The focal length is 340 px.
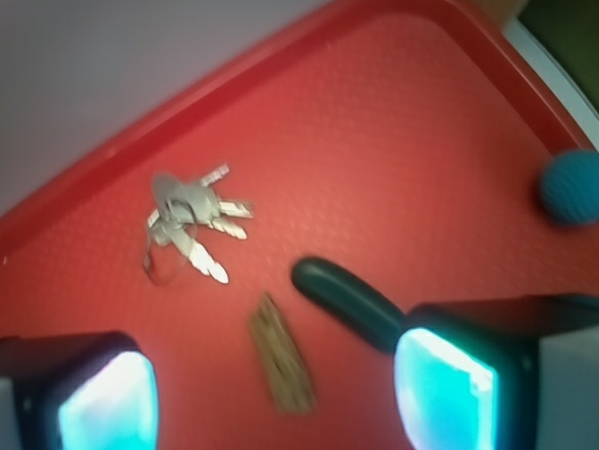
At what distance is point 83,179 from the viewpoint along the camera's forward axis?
0.201 meters

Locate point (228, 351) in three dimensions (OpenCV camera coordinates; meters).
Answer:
(-0.040, 0.072, 0.188)

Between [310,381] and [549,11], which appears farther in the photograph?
[549,11]

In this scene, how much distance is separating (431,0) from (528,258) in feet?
0.569

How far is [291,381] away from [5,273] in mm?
200

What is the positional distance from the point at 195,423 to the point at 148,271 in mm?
92

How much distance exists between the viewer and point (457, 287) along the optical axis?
192 mm

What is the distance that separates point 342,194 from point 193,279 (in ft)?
0.336

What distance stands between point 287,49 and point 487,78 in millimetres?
130

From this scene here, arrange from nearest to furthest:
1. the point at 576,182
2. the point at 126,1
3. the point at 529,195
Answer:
1. the point at 126,1
2. the point at 576,182
3. the point at 529,195

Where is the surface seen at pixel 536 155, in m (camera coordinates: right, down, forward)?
(0.145, -0.043, 0.206)

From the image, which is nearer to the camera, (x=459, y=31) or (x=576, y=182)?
(x=576, y=182)

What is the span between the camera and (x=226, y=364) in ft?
0.611

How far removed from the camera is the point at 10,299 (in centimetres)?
19.7

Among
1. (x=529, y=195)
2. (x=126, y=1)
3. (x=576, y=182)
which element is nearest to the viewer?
(x=126, y=1)

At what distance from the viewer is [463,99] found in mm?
214

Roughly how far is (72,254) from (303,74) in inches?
7.42

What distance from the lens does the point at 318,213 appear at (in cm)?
20.2

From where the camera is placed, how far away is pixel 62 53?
142 millimetres

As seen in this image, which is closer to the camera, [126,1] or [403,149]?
[126,1]

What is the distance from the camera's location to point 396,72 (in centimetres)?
21.9

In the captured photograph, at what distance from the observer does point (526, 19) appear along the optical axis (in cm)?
23.0

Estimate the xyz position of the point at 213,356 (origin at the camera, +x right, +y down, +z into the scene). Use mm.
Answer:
(-49, 75, 187)
